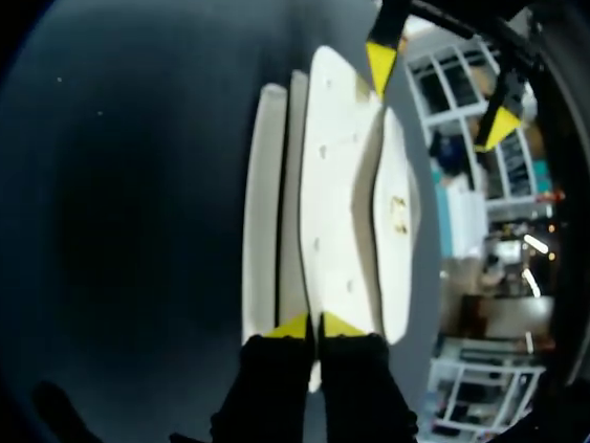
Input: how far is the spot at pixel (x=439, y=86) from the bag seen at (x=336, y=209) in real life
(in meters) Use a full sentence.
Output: The bag seen at (x=336, y=209) and the spot at pixel (x=439, y=86) sit about 4.200m from each other.
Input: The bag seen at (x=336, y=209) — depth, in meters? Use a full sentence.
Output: The camera sees the bag seen at (x=336, y=209) at a depth of 0.119m.
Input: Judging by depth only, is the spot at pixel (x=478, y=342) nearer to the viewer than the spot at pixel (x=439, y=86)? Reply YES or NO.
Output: YES.
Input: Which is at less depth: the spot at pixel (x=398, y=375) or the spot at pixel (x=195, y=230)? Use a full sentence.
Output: Of the spot at pixel (x=398, y=375) and the spot at pixel (x=195, y=230), the one in front from the camera's view is the spot at pixel (x=195, y=230).
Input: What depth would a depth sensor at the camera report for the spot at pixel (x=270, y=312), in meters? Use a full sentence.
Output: The range from the camera to the spot at pixel (x=270, y=312) is 0.132m.
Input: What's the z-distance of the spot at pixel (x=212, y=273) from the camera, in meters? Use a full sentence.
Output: The camera sees the spot at pixel (x=212, y=273) at a depth of 0.123m.
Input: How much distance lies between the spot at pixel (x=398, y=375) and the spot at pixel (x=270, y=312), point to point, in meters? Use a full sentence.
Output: Measured point to point, the spot at pixel (x=398, y=375) and the spot at pixel (x=270, y=312) are 0.278m apart.
